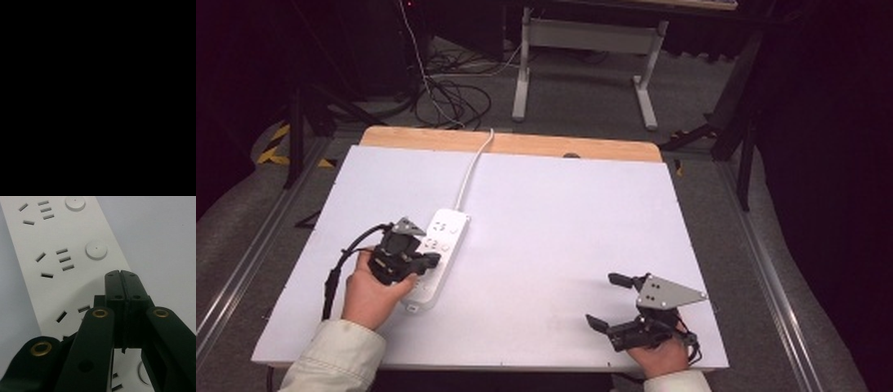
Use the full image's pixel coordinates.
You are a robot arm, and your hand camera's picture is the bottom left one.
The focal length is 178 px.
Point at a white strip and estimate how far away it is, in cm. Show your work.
Location: (57, 257)
Edges: (22, 270), (116, 240)
Span in pixels = √((116 − 22)² + (270 − 240)²) = 99 px
Actual span ≈ 6.8 cm
Depth = focal length × actual span / span in pixels = 178 × 6.8 / 99 = 12.2 cm
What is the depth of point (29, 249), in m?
0.119
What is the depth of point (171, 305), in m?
0.151
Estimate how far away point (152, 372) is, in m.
0.073
